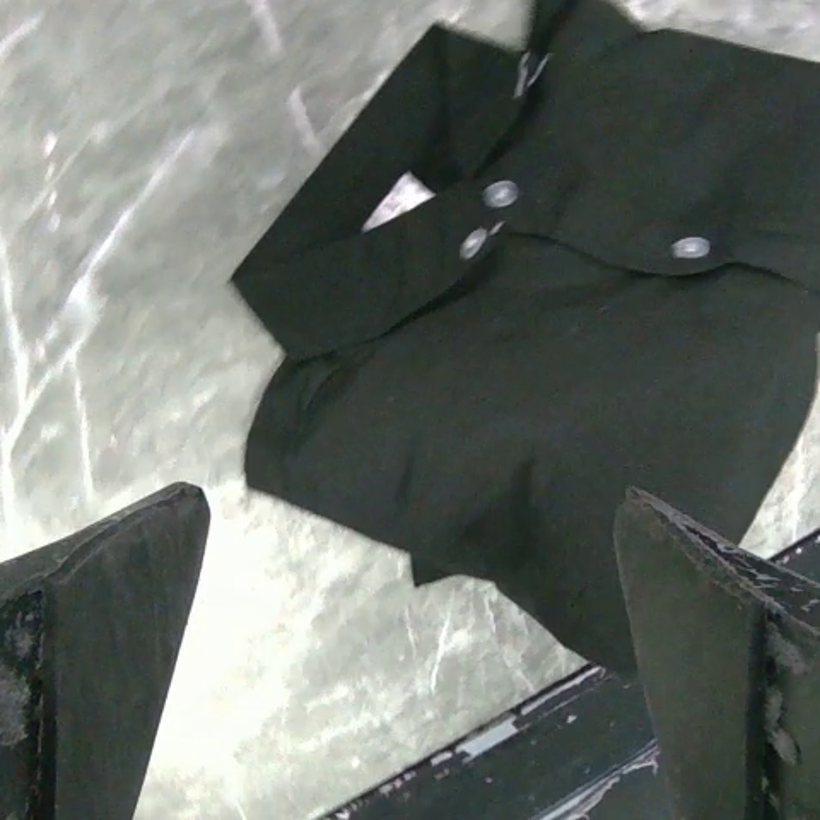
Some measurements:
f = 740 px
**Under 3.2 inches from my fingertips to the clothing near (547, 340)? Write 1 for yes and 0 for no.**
0

